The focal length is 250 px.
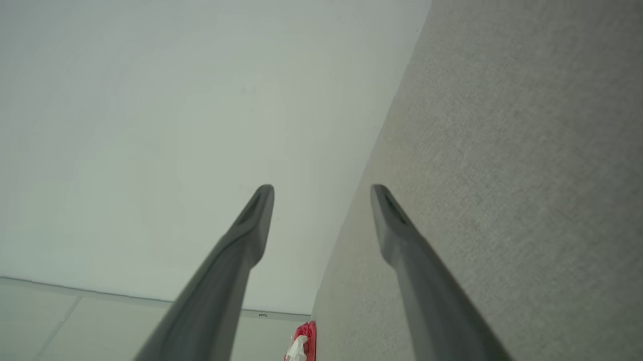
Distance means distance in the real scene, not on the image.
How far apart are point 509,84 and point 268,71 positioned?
502mm

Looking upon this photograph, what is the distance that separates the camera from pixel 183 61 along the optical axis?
55.4 cm

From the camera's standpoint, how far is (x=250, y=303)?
1131 millimetres

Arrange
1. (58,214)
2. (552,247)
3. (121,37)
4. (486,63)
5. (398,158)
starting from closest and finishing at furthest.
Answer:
(552,247)
(486,63)
(398,158)
(121,37)
(58,214)

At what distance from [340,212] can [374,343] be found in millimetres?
527

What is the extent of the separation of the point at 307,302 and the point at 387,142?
0.99 metres

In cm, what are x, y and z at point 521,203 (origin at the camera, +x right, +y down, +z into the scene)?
(12.4, 1.5, 14.8)

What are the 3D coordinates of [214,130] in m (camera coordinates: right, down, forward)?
(-0.283, -0.129, 0.648)

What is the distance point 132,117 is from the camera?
0.63m

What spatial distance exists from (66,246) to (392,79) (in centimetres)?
134.8

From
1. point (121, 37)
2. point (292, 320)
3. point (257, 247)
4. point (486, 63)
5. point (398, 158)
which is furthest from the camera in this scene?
point (292, 320)

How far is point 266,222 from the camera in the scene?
0.309ft

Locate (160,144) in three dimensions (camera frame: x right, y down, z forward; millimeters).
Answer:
(-448, -96, 676)

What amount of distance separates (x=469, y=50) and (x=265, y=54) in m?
0.44

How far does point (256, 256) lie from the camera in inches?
3.39

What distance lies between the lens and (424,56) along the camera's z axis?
30.9 cm

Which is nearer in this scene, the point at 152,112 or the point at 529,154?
the point at 529,154

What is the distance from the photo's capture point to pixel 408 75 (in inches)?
13.93

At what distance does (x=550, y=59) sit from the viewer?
0.471 feet

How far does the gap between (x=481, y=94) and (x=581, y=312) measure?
0.515ft

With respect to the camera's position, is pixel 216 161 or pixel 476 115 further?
pixel 216 161

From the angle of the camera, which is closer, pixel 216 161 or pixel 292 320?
pixel 216 161

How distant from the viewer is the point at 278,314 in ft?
3.87
